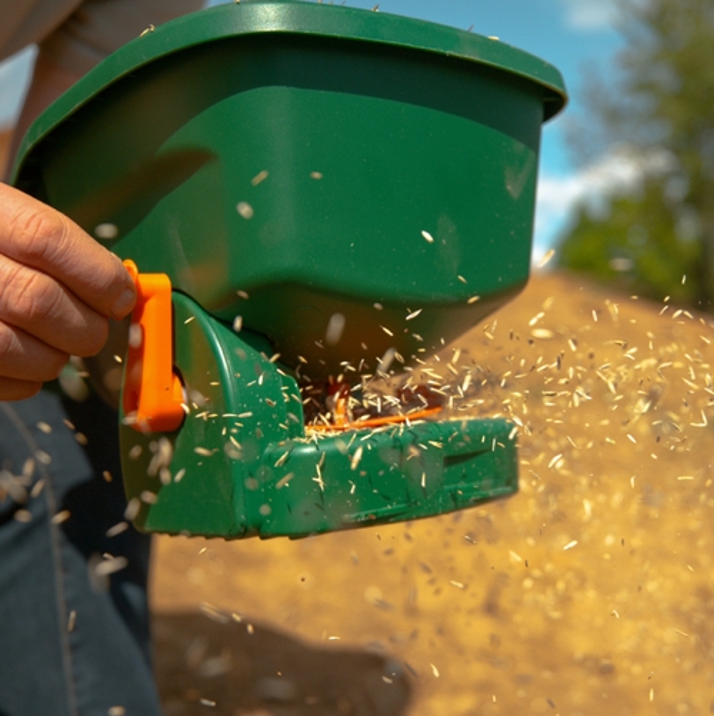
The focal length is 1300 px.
Seen from the camera, the orange plastic part at (x=152, y=358) lies at a depth of 56.8cm.
The Euclidean distance from the orange plastic part at (x=152, y=358) to the surface at (x=79, y=183) measures 10.7cm.
Measured from the camera, the surface at (x=407, y=105) is 56.7cm away.
As far as I can tell, the surface at (x=162, y=156) is 57.8cm from the camera.
In camera coordinates, the surface at (x=79, y=183) has a depth of 61.9cm.
The surface at (x=473, y=186) is at a depth of 59.0cm.
